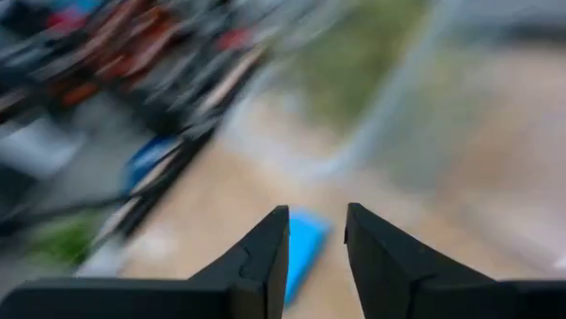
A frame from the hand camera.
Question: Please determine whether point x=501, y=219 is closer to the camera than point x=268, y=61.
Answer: Yes

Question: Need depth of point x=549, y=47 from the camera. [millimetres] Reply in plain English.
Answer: I'd say 296 mm.

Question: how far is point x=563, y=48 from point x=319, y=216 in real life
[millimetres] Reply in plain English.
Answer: About 294 mm.

